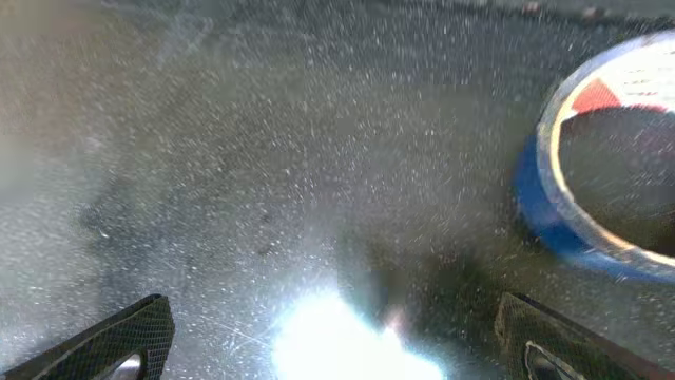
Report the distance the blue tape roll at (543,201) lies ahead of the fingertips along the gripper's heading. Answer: 1.6 inches
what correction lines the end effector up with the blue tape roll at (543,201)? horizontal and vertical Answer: right: 3.0 inches / up: 0.4 inches
